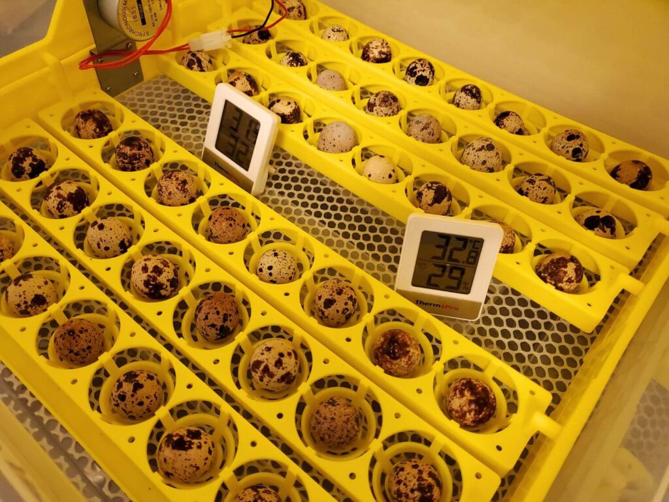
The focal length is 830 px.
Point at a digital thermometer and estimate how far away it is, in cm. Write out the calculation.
Position in the image: (448, 264)
Opposite edges: (435, 314), (458, 219)
Span in the image = √((458 - 435)² + (314 - 219)²) = 98 px
Real span ≈ 5.1 cm
Depth = focal length × real span / span in the image = 830 × 5.1 / 98 = 43.2 cm
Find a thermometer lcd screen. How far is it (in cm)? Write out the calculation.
Position in the image: (447, 262)
Opposite edges: (413, 272), (482, 249)
Span in the image = √((482 - 413)² + (272 - 249)²) = 73 px
Real span ≈ 3.8 cm
Depth = focal length × real span / span in the image = 830 × 3.8 / 73 = 43.2 cm
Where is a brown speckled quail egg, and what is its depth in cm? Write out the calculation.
Position in the image: (185, 454)
Opposite edges: (160, 470), (212, 438)
Span in the image = √((212 - 160)² + (470 - 438)²) = 61 px
Real span ≈ 2.8 cm
Depth = focal length × real span / span in the image = 830 × 2.8 / 61 = 38.1 cm
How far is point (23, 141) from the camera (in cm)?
51.0
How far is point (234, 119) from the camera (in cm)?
48.7
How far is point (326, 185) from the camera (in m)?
0.517
